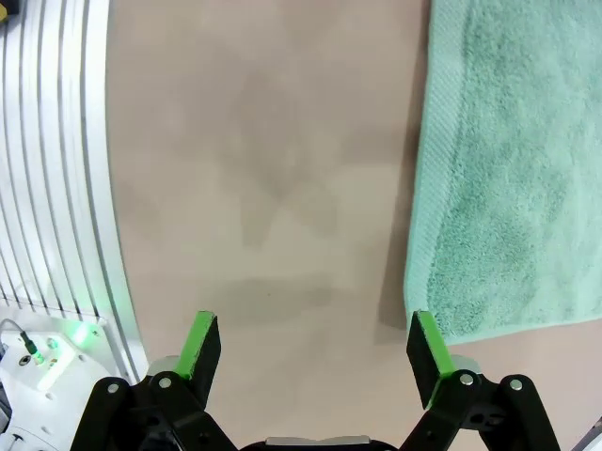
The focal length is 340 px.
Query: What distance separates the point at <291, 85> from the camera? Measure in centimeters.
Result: 14.2 cm
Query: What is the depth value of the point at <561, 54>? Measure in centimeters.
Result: 13.1 cm
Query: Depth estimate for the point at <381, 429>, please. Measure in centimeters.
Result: 24.8 cm
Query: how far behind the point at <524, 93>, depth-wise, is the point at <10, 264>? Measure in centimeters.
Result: 19.2 cm
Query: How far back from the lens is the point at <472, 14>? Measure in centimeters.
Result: 12.5 cm
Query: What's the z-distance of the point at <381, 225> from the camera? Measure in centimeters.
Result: 17.1 cm
